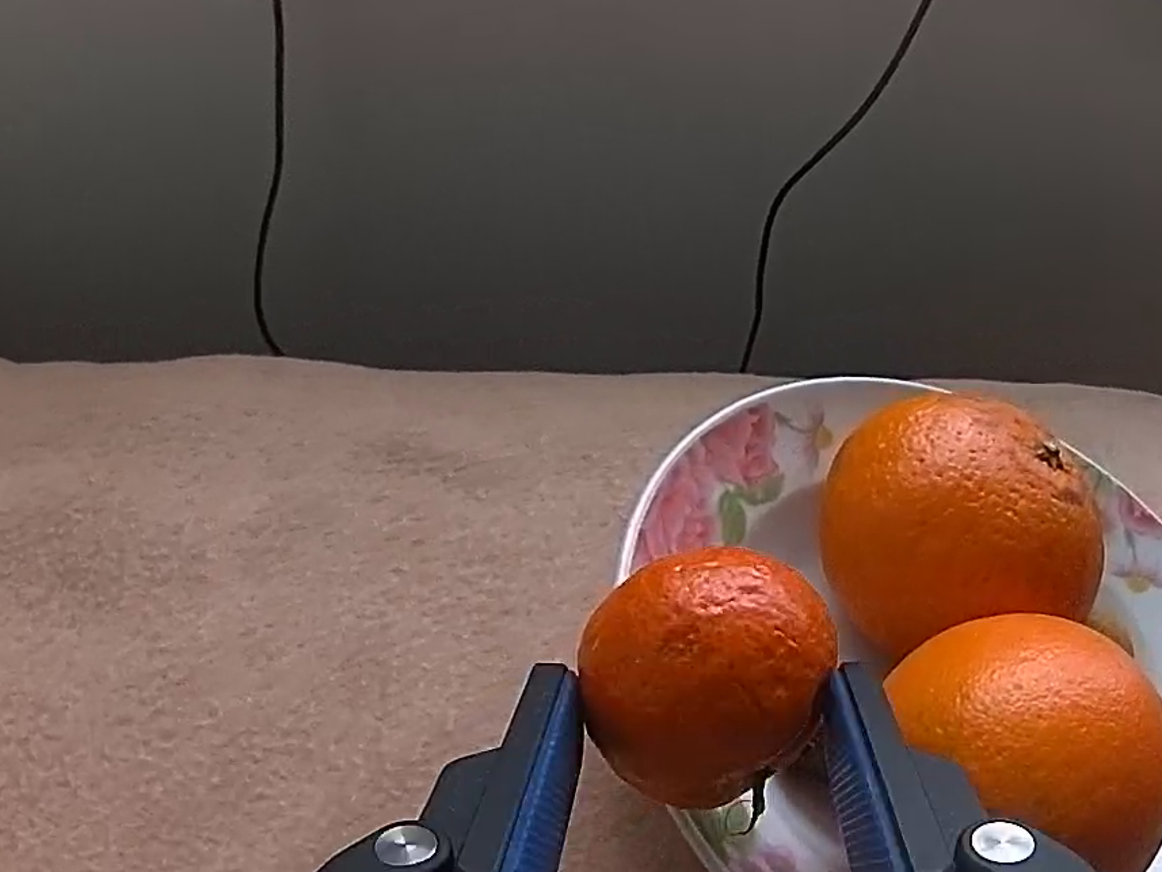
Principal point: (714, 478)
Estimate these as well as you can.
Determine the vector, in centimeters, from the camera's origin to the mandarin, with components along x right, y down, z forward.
(0.1, 2.6, 10.7)
